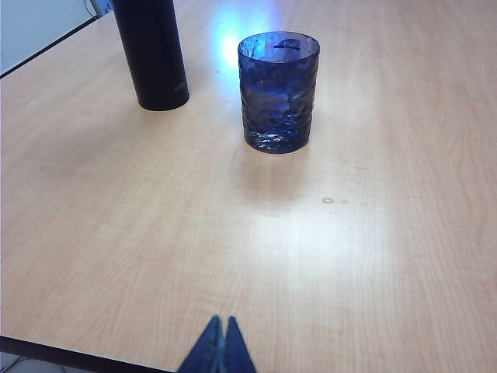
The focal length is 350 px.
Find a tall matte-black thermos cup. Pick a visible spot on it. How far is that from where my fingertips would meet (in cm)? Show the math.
Where the fingertips would meet: pixel (219, 323), depth ≈ 9.6 cm
Tall matte-black thermos cup: pixel (147, 26), depth ≈ 37.7 cm
Forward = object depth − fingertip depth = 37.7 − 9.6 = 28.1 cm
Right of the fingertips ≈ -10.3 cm
Down from the fingertips ≈ -20.6 cm
Total distance = √(forward² + right² + down²) = √(28.1² + (-10.3)² + (-20.6)²) = 36.3 cm
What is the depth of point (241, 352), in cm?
8.2
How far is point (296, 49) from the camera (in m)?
0.358
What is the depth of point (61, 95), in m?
0.477
